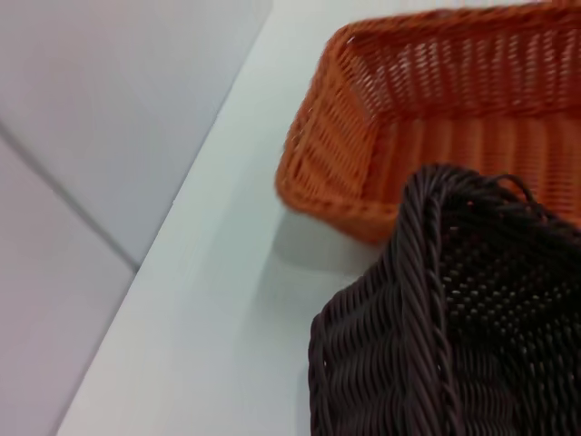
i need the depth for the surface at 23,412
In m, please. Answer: The surface at 23,412 sits about 0.460 m away.
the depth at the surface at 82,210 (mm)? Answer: The camera is 493 mm from the surface at 82,210.
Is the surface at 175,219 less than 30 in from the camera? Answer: Yes
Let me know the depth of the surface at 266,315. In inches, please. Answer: About 18.6 in.
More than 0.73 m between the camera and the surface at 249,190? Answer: No
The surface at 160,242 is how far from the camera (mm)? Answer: Roughly 576 mm.
